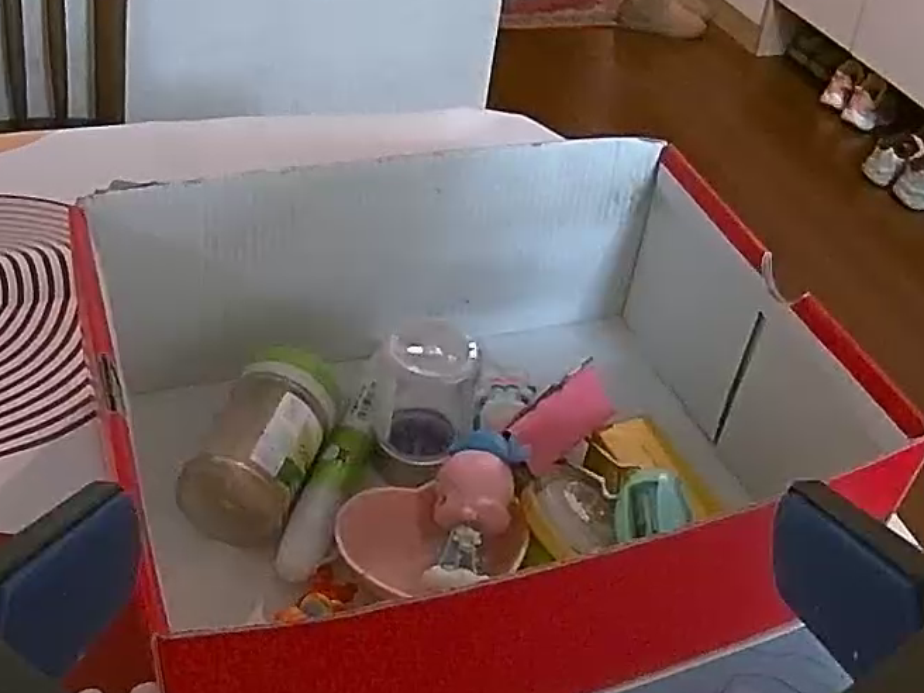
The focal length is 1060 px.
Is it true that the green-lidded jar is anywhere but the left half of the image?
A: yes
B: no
B: no
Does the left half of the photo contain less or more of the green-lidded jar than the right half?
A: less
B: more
B: more
